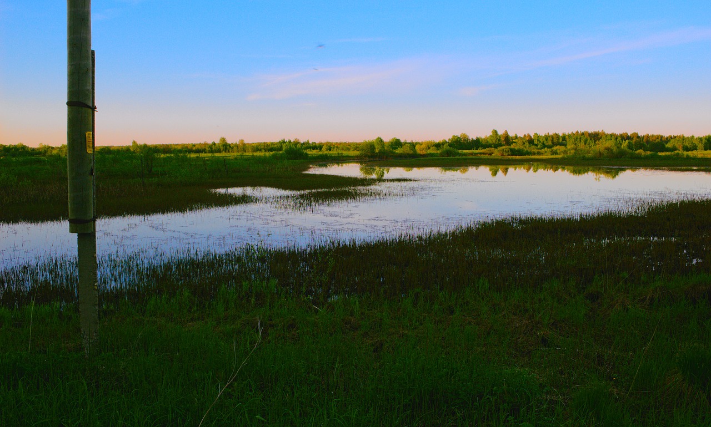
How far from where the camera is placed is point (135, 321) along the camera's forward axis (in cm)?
630

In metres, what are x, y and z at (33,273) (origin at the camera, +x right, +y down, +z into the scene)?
(-6.98, 1.29, 9.59)

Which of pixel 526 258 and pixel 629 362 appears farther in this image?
pixel 526 258

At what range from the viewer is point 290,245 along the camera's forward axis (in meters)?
13.0

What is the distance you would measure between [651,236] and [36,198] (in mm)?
26697

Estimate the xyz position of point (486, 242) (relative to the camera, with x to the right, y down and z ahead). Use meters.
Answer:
(3.83, 0.83, 12.91)

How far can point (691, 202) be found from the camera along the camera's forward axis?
20.1 meters

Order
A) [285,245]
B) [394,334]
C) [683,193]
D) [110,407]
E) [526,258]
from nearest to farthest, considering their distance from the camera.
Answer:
[110,407] → [394,334] → [526,258] → [285,245] → [683,193]

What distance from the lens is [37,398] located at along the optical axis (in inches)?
143

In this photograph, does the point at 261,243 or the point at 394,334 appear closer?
the point at 394,334

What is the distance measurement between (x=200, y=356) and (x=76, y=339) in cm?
174

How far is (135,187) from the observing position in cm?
2764

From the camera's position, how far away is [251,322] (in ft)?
20.5

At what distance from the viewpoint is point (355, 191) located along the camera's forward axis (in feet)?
95.3

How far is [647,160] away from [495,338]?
87051mm

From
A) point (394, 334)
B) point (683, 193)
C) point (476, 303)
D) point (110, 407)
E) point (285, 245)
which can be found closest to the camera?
point (110, 407)

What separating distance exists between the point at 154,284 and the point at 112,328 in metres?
3.31

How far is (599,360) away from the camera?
4.80 metres

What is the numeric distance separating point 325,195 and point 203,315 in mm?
20439

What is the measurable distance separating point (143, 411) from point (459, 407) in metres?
2.59

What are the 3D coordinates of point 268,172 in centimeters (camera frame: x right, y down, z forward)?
(-954, -451, 4822)

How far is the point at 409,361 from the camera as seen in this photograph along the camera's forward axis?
4410mm
